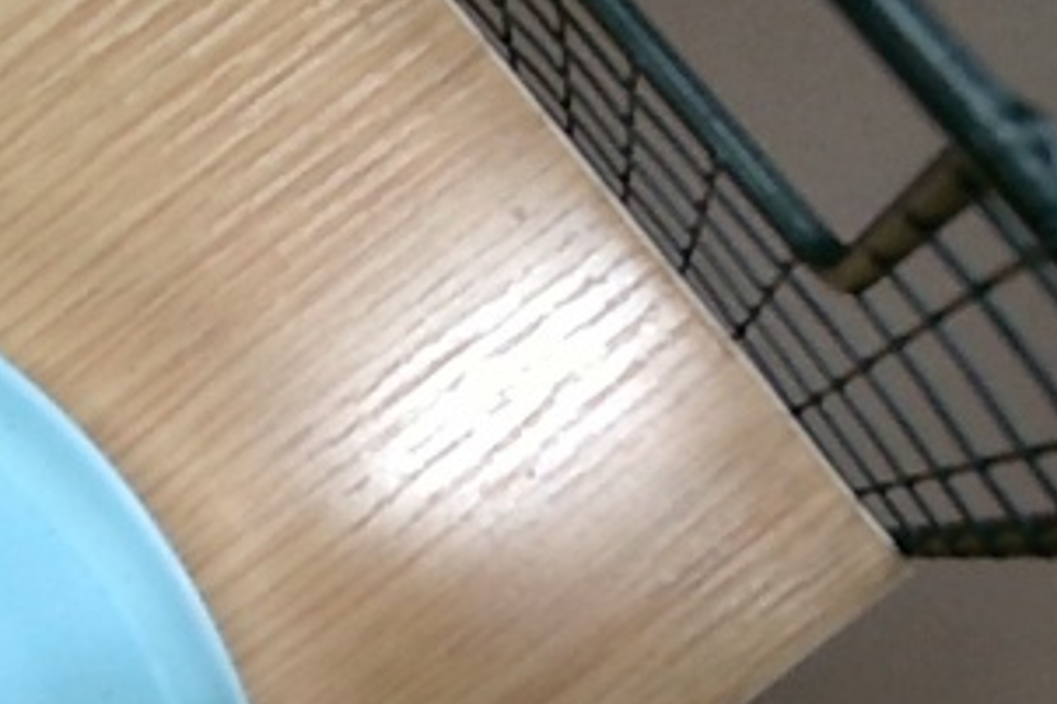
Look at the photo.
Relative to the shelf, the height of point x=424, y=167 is 0.0 cm.
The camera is 17.3 cm above the shelf.
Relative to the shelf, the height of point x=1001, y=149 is 9.1 cm.
